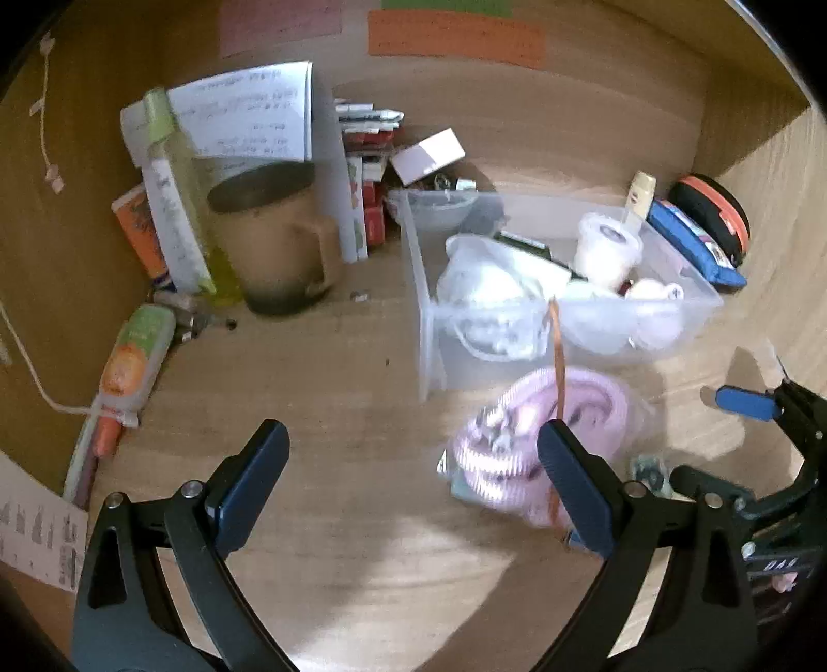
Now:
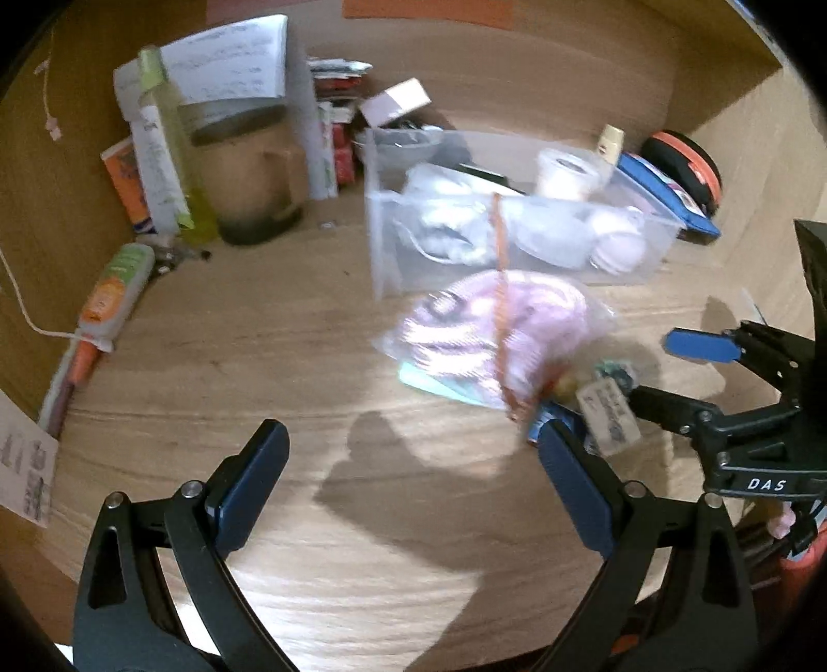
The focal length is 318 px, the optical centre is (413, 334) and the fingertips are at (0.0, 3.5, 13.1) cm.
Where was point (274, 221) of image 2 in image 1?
[306, 296]
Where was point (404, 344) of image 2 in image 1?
[457, 465]
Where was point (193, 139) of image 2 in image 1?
[212, 204]
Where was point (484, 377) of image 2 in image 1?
[534, 506]
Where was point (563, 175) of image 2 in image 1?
[605, 247]
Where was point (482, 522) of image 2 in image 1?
[526, 616]
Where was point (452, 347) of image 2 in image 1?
[504, 476]
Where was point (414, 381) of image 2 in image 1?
[465, 499]
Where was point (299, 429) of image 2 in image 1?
[349, 537]
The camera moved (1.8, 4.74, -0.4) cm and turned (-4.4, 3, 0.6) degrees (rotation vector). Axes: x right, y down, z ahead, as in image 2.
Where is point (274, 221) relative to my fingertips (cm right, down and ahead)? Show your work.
Match in image 1: (306, 296)
Lens distortion: too large to triangulate
Depth ≈ 24.5 cm
Right of the camera ≈ -12.1 cm
Down from the camera ≈ -9.8 cm
From the fingertips = (right, down, depth) - fingertips = (-12.1, -9.8, 24.5) - (0.0, 3.5, 13.1) = (-12.1, -13.3, 11.4) cm
If I closed now, would that point be between the fingertips? no
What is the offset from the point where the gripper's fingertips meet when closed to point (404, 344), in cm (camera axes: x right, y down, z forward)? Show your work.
Match in image 1: (457, 465)
Lens distortion: too large to triangulate
Depth ≈ 14.8 cm
Right of the camera = (x - centre x) * depth / focal length = (404 - 413) * 14.8 / 318 = -0.4 cm
Down from the camera = (y - centre y) * depth / focal length = (344 - 334) * 14.8 / 318 = 0.5 cm
From the fingertips = (right, down, depth) - fingertips = (-0.4, 0.5, 14.8) - (0.0, 3.5, 13.1) = (-0.4, -3.0, 1.7) cm
If I closed now, would that point be between the fingertips? no
